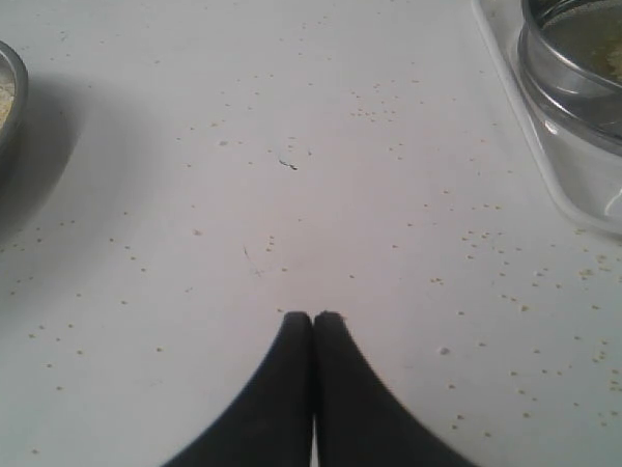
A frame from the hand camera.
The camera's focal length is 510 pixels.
(1) Depth-wise, the spot at (36, 405) or the spot at (60, 215): which comes first?
Solution: the spot at (36, 405)
(2) The spot at (518, 311) is how far from the camera?
Solution: roughly 0.251m
(3) Would you say the spot at (388, 295) sits under 0.35m away from the camera?
Solution: yes
(4) distance from the spot at (36, 405) to the spot at (388, 295)?
Solution: roughly 0.171m
(5) How far does the spot at (226, 382) lie from the point of view of this shot?
Solution: roughly 0.236m
(6) Guess how far the spot at (570, 318) is from the lens.
Solution: roughly 0.247m
(7) Less than 0.4m between the lens and the spot at (125, 420)?
Solution: yes
(8) What's the distance between the spot at (570, 318) and the spot at (226, 382)?
Solution: roughly 0.164m
